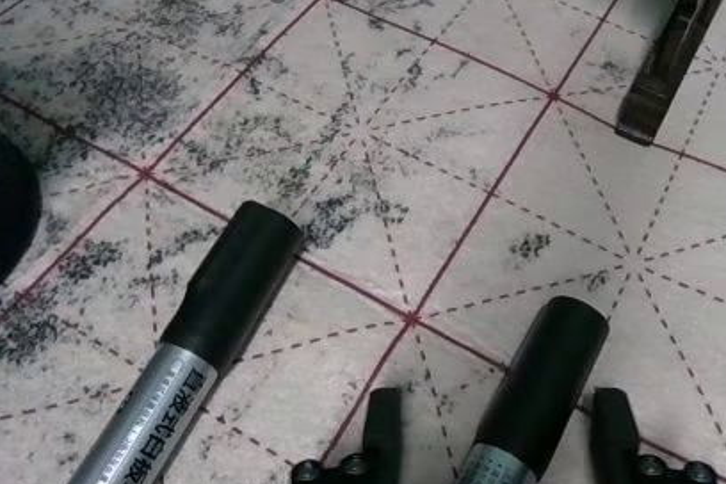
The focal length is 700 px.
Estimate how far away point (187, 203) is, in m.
0.22
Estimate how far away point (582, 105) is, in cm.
25.4
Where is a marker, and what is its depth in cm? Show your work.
Location: (230, 292)
Edges: (118, 410), (177, 447)
Apparent span = sqrt((177 - 118)**2 + (447 - 410)**2) = 70 px
True span ~ 1.7 cm
Depth = focal length * true span / apparent span = 700 * 1.7 / 70 = 17.0 cm
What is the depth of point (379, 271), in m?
0.21
